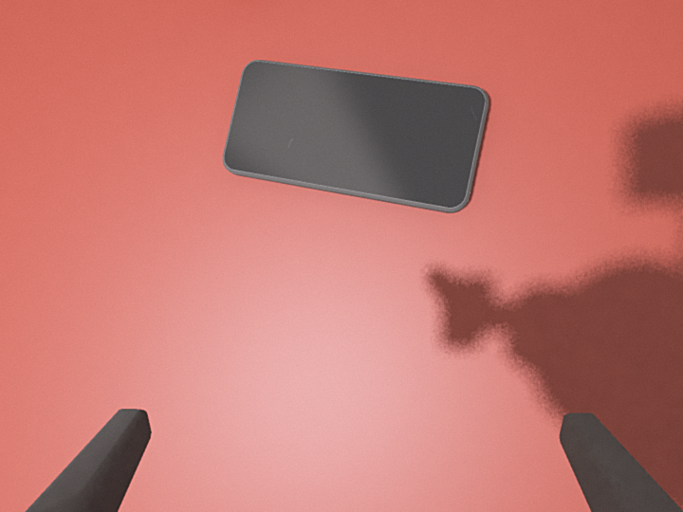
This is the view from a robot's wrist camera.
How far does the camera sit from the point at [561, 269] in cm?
25.8 cm
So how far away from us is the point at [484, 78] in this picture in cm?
27.5 cm
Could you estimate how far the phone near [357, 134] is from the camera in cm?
27.9 cm
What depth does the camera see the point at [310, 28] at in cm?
29.9 cm
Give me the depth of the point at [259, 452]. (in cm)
28.3 cm
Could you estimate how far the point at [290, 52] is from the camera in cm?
30.1 cm
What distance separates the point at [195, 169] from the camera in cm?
30.7 cm
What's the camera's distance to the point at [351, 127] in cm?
28.0 cm
